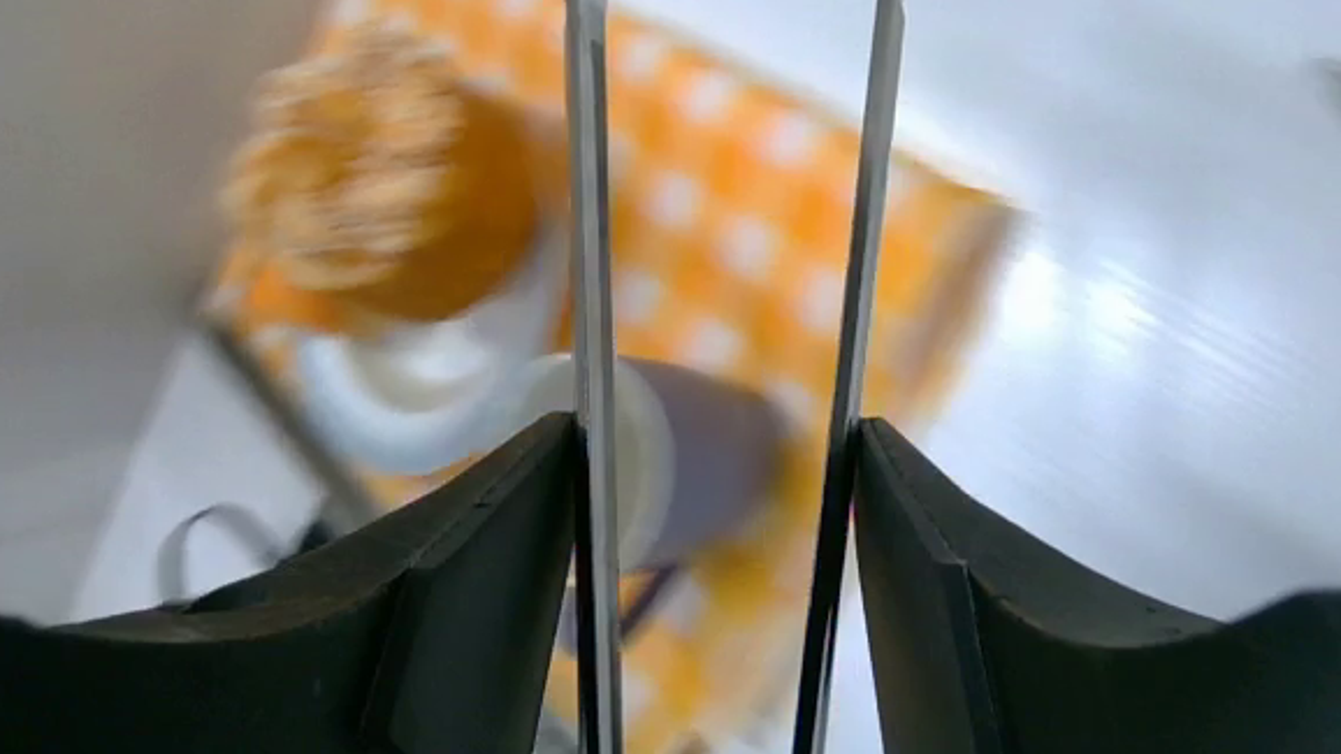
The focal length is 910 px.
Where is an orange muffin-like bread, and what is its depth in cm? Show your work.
Position in the image: (381, 182)
Edges: (256, 113), (528, 249)
Size in pixels = sqrt((528 - 256)**2 + (249 - 113)**2) = 304 px
Physical size ~ 13.7 cm
Depth = focal length * physical size / size in pixels = 910 * 13.7 / 304 = 41.0 cm
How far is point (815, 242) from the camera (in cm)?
37.0
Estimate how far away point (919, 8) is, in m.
0.38
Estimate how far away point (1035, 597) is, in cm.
7.7
